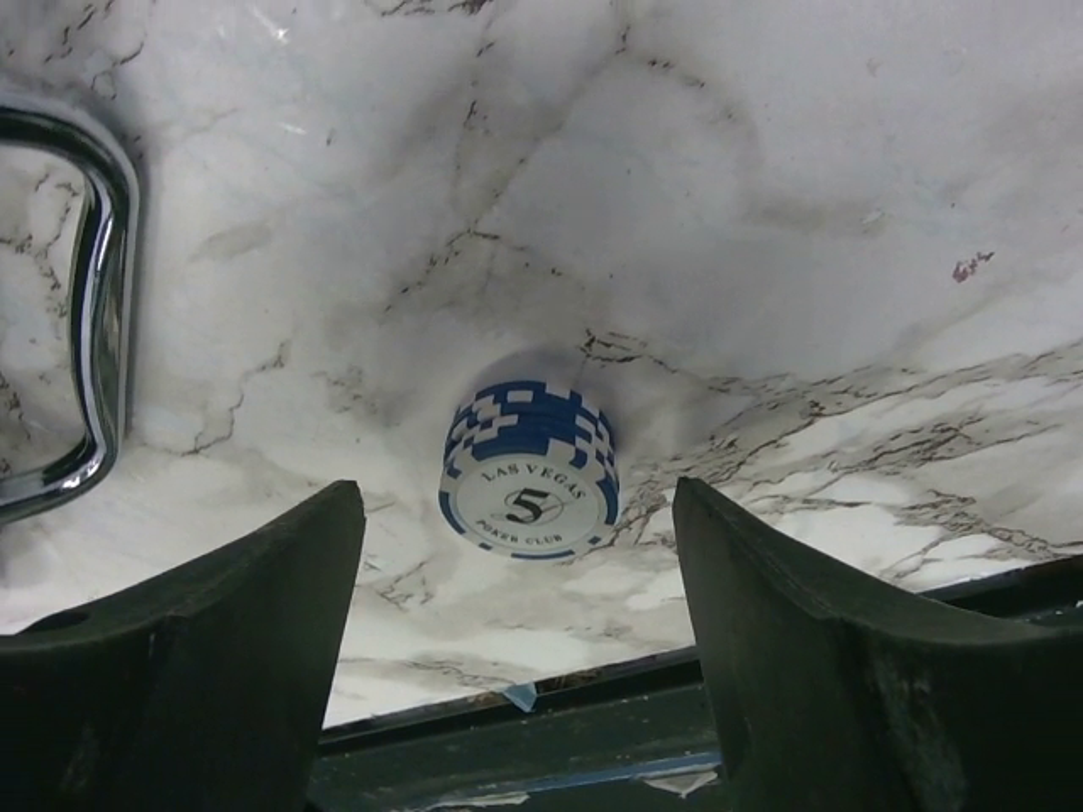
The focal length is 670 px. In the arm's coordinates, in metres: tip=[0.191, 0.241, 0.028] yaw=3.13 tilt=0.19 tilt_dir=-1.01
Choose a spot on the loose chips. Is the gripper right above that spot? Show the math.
Loose chips: at (530, 494)
Spot straight below the gripper: (518, 497)
Offset right in the image ≈ 0.003 m
Offset up in the image ≈ 0.004 m
Image right, in the arm's axes = (cos(yaw), sin(yaw)) = (cos(3.13), sin(3.13)) = (-1.000, 0.012)
Image up, in the arm's axes = (-sin(yaw), cos(yaw)) = (-0.012, -1.000)
Move = offset right × image right + offset up × image up = 0.003 × (-1.000, 0.012) + 0.004 × (-0.012, -1.000) = (-0.003, -0.004) m
Goal = tip + move = (0.191, 0.241) + (-0.003, -0.004) = (0.188, 0.237) m
Length of the move = √((-0.003)² + (-0.004)²) = 0.005 m
Lined up (within 0.02 m)? 0.005 < 0.02, so yes
